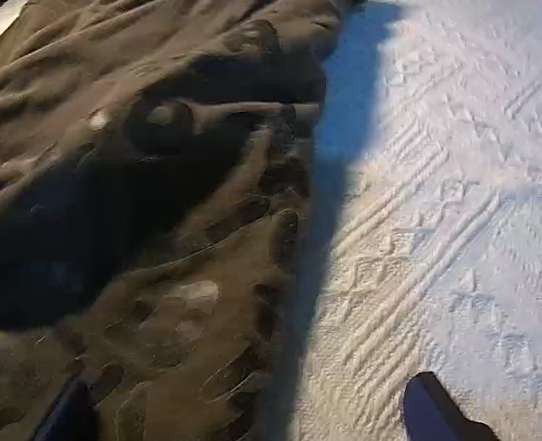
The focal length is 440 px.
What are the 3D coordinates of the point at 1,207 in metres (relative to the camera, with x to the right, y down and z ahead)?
(-0.083, -0.006, 0.119)

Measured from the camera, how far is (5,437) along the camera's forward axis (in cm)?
7.2

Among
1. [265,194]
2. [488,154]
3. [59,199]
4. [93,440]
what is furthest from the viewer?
[488,154]

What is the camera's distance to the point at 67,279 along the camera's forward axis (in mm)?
124

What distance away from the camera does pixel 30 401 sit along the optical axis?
10.4 centimetres

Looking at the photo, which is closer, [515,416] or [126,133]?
[515,416]

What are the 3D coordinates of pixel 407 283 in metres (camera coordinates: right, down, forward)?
(0.044, 0.020, 0.138)

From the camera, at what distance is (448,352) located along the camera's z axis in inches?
4.75

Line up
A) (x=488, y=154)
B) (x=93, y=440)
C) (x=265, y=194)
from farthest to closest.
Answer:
(x=488, y=154), (x=265, y=194), (x=93, y=440)

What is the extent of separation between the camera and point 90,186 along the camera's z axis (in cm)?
12.8

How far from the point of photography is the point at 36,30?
0.247 m

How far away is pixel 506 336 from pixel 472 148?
8.9 cm

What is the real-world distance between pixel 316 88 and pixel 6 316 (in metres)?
0.148

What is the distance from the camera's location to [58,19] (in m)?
0.254

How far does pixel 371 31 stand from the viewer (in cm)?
25.4

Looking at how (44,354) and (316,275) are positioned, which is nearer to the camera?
(44,354)

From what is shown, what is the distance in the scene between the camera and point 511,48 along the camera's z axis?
239mm

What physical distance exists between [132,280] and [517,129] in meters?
0.180

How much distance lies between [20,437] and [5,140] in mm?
128

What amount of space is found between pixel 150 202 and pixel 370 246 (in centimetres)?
7.4

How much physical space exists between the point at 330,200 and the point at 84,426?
4.43 inches

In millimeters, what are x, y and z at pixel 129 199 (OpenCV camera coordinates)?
(-44, -7, 135)

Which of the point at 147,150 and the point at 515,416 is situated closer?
the point at 515,416
